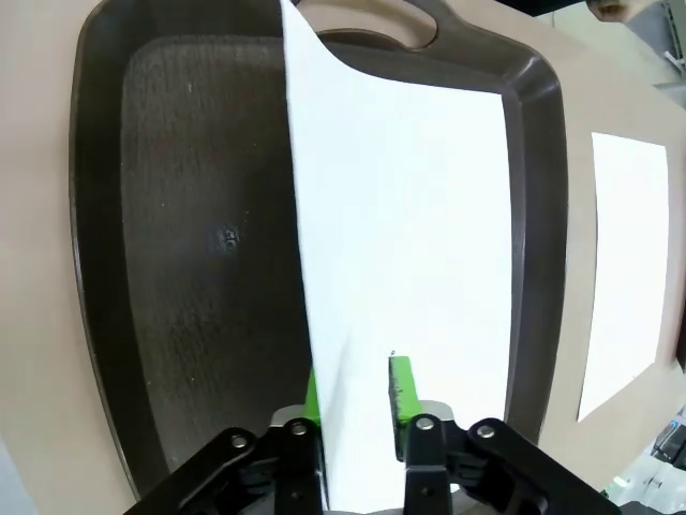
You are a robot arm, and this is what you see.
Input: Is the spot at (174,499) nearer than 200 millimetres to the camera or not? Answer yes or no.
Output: Yes.
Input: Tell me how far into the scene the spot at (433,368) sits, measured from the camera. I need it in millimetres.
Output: 234 millimetres.
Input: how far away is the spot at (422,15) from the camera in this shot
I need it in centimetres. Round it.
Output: 20 centimetres.
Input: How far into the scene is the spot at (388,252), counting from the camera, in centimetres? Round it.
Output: 21 centimetres.
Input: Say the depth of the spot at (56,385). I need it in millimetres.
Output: 158 millimetres.
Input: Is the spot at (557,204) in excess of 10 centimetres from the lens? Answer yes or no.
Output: Yes.
